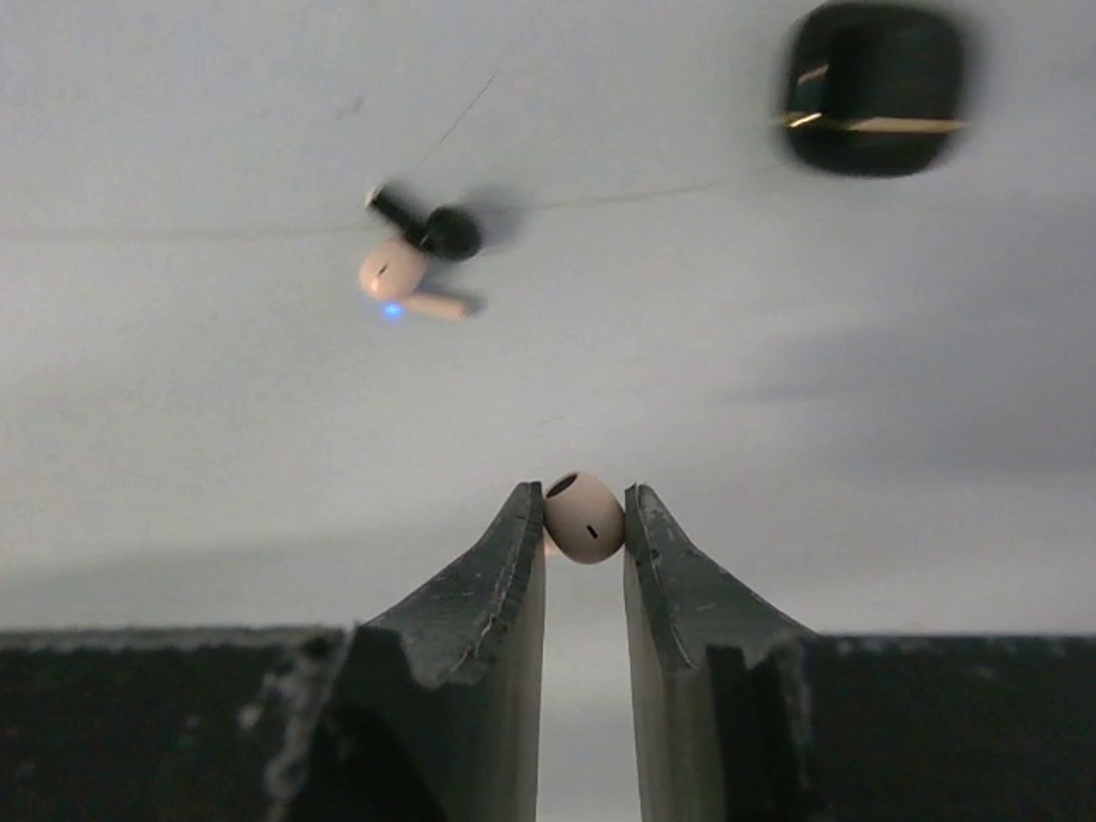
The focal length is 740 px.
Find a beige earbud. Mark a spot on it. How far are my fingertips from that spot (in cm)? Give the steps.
Where the fingertips would meet: at (587, 499), depth ~ 14.9 cm
Beige earbud: at (584, 518), depth ~ 14.0 cm
Ahead = object depth - fingertip depth = 14.0 - 14.9 = -0.9 cm
Right of the fingertips ~ 0.0 cm
Down from the fingertips ~ 0.3 cm
Distance = sqrt(ahead**2 + right**2 + down**2) = sqrt((-0.9)**2 + 0.0**2 + 0.3**2) = 0.9 cm
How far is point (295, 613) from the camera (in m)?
0.254
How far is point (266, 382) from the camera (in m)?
0.215
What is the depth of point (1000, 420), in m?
0.279
